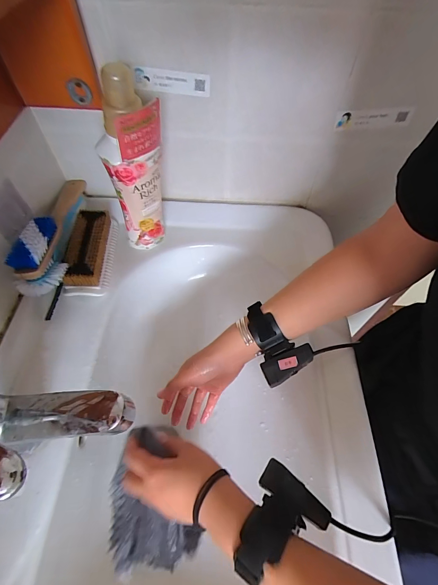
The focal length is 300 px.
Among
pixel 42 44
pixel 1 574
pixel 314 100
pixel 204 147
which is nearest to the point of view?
pixel 1 574

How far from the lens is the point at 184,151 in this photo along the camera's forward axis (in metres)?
0.474

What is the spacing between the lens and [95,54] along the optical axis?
14.82 inches

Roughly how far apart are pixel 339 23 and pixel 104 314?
1.535 feet

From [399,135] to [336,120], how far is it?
0.101 m

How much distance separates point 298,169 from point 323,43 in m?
0.170

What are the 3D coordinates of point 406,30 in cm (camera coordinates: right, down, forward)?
(21.0, -29.3, 33.5)

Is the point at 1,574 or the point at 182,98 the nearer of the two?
the point at 1,574

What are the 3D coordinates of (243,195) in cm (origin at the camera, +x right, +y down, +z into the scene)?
(4.4, -17.5, 54.0)

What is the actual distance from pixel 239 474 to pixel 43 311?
364 millimetres

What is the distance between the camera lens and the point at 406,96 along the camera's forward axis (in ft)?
1.296

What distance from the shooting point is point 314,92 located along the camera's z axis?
0.392 metres

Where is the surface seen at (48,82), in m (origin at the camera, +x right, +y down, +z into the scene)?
(-0.214, -0.263, 0.376)

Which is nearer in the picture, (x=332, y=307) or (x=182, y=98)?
(x=332, y=307)

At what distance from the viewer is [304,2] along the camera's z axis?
32.3cm

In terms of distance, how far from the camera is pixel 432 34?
339 mm

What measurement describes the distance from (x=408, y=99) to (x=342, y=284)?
274 millimetres

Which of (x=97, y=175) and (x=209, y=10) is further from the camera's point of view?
(x=97, y=175)

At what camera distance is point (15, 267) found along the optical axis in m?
0.381

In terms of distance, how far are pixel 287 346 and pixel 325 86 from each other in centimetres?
33.9

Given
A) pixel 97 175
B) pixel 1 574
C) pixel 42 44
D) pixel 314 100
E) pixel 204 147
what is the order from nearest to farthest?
pixel 1 574 → pixel 42 44 → pixel 314 100 → pixel 204 147 → pixel 97 175

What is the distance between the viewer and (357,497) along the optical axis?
0.334m

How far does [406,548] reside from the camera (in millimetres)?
353
